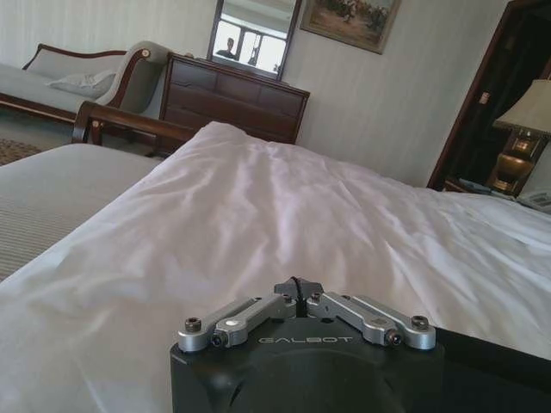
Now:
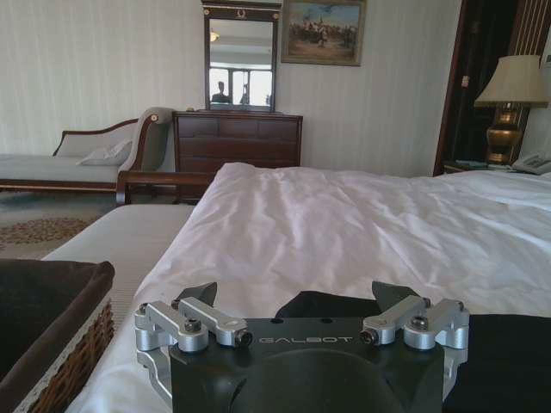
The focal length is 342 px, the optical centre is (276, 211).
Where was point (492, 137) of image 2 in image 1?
[503, 162]
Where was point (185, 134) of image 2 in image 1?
[178, 81]
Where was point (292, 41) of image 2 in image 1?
[317, 8]
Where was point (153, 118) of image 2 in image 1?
[144, 53]
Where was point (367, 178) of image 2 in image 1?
[371, 177]
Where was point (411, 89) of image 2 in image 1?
[427, 93]
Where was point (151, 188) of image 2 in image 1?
[128, 133]
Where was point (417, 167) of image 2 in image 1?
[413, 175]
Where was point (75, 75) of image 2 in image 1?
out of view
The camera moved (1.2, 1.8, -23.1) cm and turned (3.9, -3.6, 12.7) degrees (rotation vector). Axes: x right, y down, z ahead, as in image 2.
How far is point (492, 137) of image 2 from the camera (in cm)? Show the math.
In image 1: (503, 162)
Lens distortion: small
Without the rotation = (503, 162) rotated by (-3.9, 3.6, -12.7) degrees = (517, 131)
Shift in x = 517 − 492 = 25 px
Pixels from centre = 517 − 276 = 241 px
Depth = (focal length × move right − pixels from centre × move ahead) ÷ shift = (342 × 1.2 − 241 × (-23.1)) ÷ 25 = (410.4 − (-5567.1)) ÷ 25 = 5977.5 ÷ 25 = 239.1 cm
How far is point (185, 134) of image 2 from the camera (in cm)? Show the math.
In image 1: (178, 81)
Lens distortion: small
Without the rotation = (178, 81) rotated by (-3.9, 3.6, -12.7) degrees = (180, 130)
Shift in x = 180 − 185 = -5 px, too small to triangulate
Estimated depth ≈ 301.2 cm
